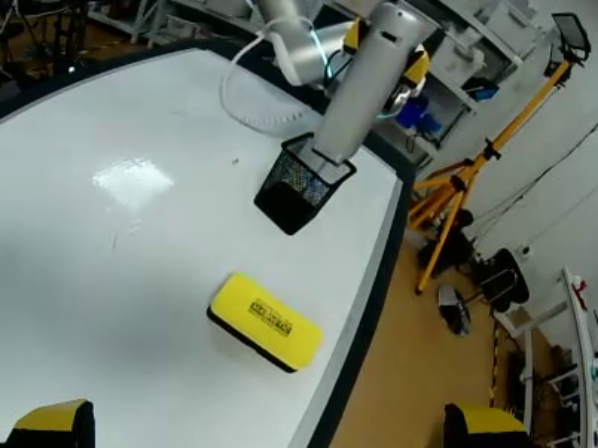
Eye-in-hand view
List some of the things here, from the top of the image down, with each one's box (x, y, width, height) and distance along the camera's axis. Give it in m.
orange tripod: [408, 51, 174, 244]; 1.589 m
metal storage shelf: [373, 119, 66, 49]; 1.952 m
yellow whiteboard eraser: [207, 274, 116, 98]; 0.293 m

